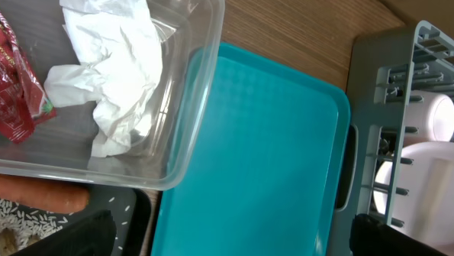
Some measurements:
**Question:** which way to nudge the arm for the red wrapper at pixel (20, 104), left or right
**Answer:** Left for the red wrapper at pixel (20, 104).

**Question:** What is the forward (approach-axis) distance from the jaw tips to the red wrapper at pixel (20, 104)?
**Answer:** The red wrapper at pixel (20, 104) is 13.3 cm ahead.

